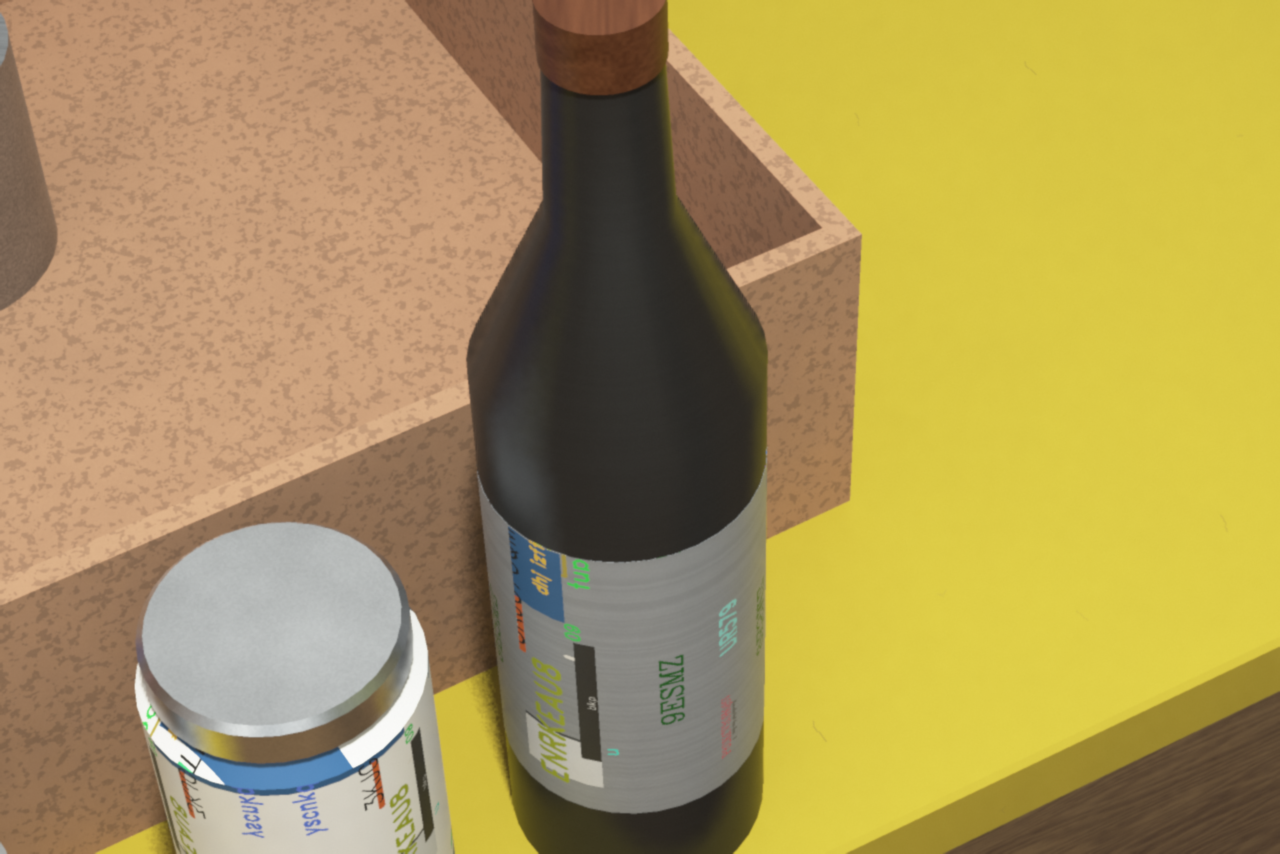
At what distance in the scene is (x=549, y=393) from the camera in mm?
659

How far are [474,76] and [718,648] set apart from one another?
37.5cm

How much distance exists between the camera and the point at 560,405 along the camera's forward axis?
0.659 meters

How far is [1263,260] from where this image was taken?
38.24 inches

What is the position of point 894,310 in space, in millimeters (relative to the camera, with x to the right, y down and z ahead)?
(89, -41, 959)

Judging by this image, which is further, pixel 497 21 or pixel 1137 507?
pixel 497 21

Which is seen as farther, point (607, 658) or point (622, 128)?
point (607, 658)

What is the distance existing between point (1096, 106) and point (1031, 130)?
29mm

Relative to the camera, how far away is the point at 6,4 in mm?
1084

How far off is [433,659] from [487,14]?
10.83 inches

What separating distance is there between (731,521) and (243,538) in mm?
128

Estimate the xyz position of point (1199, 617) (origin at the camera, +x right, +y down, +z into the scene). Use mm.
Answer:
(176, 60, 863)

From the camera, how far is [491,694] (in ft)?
2.789

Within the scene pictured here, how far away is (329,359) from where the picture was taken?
0.946m

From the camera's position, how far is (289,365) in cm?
94.5

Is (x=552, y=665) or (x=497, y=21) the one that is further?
(x=497, y=21)

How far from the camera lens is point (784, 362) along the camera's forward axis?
2.733 ft
